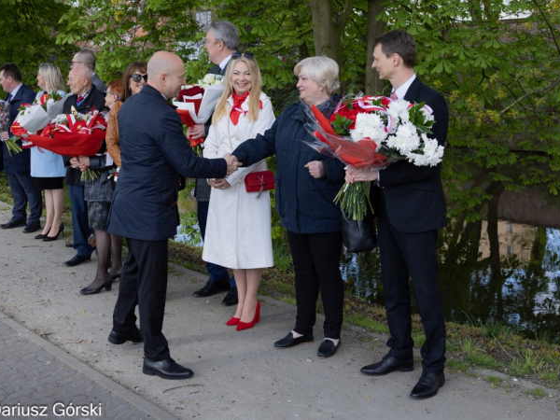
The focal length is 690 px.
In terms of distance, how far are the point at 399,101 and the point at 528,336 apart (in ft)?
19.3

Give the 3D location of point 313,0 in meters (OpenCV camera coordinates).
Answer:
(0.46, -2.92, 9.64)

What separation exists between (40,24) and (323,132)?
13359mm

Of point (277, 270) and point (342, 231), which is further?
point (277, 270)

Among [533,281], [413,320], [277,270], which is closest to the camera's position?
[413,320]

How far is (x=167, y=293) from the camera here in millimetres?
6973

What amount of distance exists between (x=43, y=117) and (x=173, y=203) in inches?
119

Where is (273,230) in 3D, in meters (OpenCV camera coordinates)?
(-0.10, 0.29, 9.88)

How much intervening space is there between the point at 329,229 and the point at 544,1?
524 centimetres

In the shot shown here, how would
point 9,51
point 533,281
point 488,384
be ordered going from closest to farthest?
point 488,384 < point 533,281 < point 9,51

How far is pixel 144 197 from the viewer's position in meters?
4.76

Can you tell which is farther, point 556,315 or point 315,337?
point 556,315

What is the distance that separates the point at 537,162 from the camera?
11.2 m

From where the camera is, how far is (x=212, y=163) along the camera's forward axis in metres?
4.98

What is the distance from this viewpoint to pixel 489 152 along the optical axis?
10.5 meters

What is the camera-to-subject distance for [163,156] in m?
4.74

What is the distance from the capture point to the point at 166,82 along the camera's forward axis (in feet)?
15.8

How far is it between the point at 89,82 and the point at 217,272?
7.98ft

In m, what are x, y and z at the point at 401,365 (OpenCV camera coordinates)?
(0.87, 1.10, 4.91)

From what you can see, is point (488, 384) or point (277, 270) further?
point (277, 270)

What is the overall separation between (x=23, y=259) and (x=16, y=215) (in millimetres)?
2159

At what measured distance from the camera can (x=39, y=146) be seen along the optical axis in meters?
6.58

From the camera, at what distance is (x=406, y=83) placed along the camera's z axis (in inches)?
177
